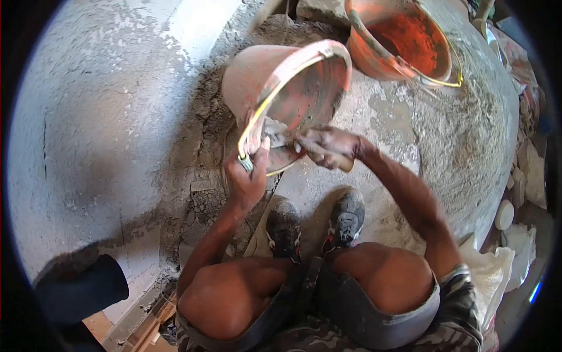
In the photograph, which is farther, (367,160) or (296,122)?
(296,122)

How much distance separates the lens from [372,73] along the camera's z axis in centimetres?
38.0

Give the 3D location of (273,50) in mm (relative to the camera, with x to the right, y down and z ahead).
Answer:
(-19, -229, 276)

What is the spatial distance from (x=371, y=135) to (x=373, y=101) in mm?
101

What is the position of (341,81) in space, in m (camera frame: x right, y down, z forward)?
(0.138, -0.224, 0.381)

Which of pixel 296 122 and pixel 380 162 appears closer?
pixel 380 162

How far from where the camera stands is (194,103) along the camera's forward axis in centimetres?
43.9

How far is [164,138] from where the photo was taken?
40.3 cm

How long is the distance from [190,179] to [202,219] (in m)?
0.153

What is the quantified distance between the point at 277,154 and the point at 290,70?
0.211m

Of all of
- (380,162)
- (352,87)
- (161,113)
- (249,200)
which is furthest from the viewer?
(352,87)

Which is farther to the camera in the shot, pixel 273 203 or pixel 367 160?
pixel 273 203

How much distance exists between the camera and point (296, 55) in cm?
20.5

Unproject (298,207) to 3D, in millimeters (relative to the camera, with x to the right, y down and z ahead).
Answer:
(44, 98, 535)

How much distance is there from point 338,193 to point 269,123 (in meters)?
0.278

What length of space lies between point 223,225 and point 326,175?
32.2 cm

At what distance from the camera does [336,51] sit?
248mm

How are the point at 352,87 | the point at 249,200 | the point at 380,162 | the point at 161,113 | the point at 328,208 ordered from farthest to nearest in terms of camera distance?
1. the point at 328,208
2. the point at 352,87
3. the point at 161,113
4. the point at 380,162
5. the point at 249,200

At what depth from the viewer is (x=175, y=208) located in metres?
0.542

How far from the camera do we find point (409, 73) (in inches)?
9.56

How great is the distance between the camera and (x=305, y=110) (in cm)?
46.1

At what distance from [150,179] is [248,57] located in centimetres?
40.5

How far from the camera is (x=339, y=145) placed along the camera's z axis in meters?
0.331
